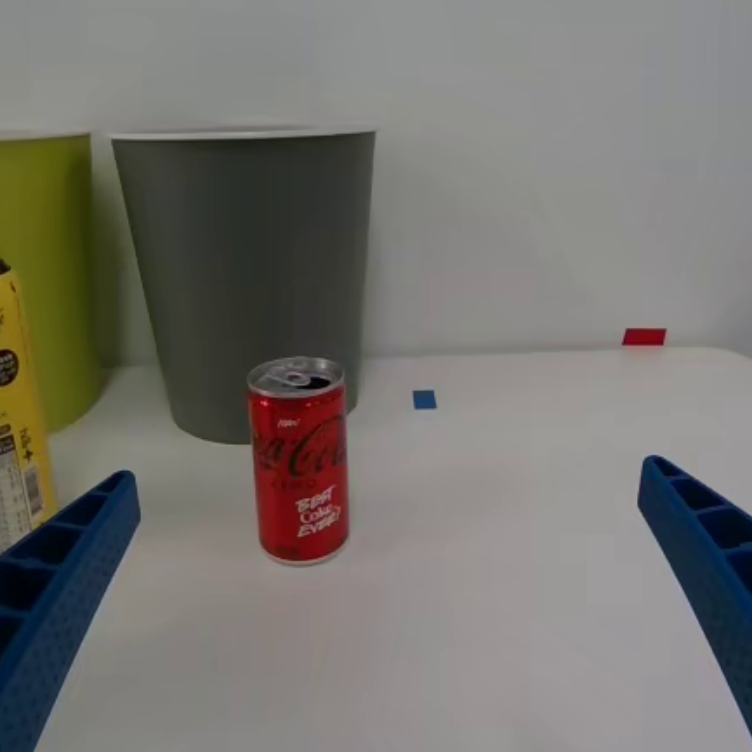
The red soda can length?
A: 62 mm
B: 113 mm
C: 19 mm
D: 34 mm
B
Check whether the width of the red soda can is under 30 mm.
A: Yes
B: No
B
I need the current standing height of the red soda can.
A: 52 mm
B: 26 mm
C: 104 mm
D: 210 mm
C
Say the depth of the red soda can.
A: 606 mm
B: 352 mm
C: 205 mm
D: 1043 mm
B
